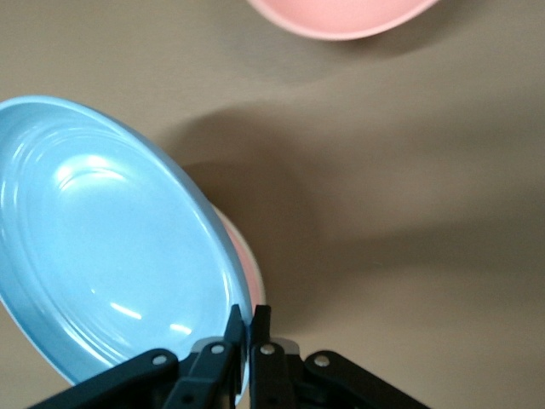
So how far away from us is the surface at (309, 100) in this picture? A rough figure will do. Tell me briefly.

The camera sees the surface at (309, 100) at a depth of 0.24 m.

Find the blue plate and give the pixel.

(111, 247)

